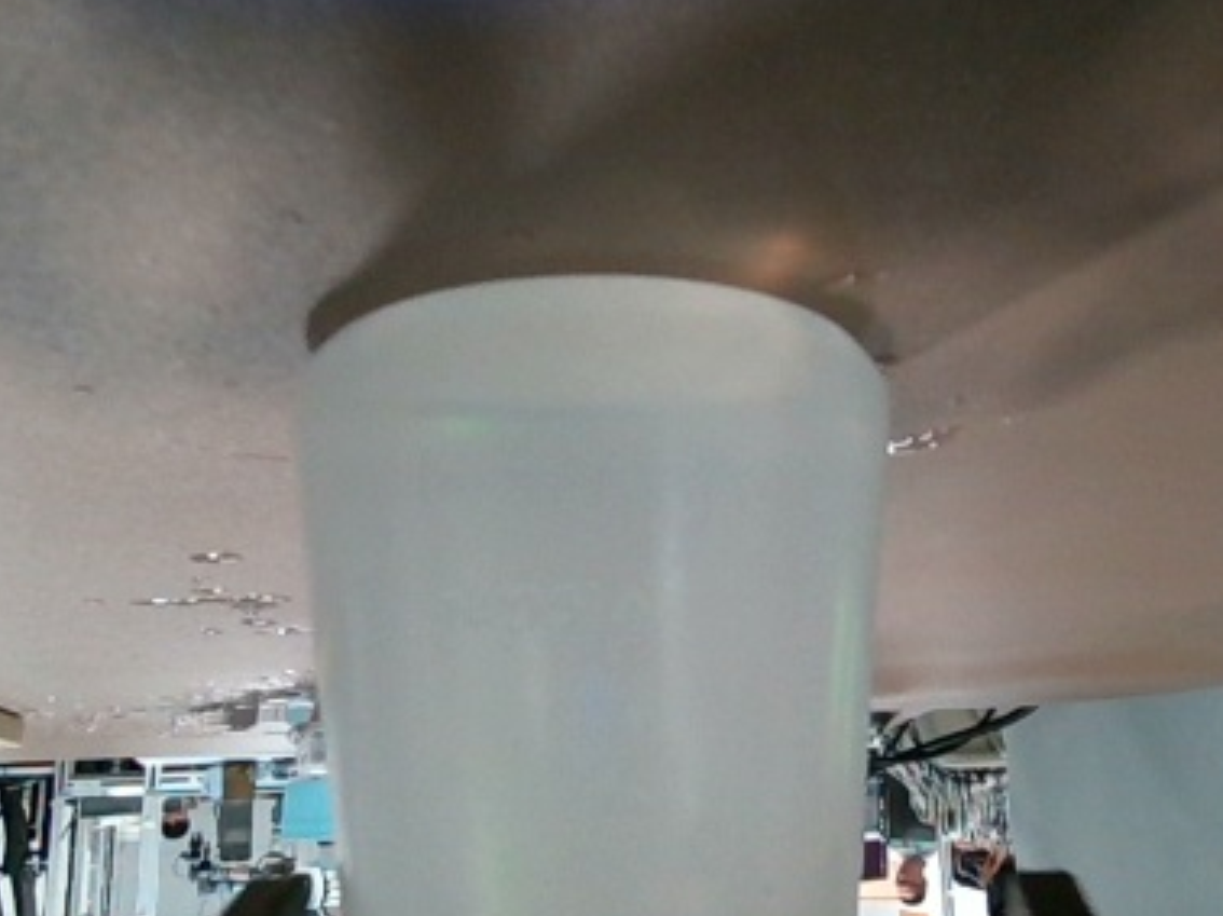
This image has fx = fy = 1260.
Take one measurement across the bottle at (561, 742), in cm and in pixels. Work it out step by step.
True size ≈ 5.8 cm
Edges: (328, 742), (865, 742)
Size in pixels = 865 − 328 = 537 px
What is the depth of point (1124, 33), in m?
0.09
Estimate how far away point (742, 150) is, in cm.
10.4
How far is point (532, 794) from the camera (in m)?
0.12
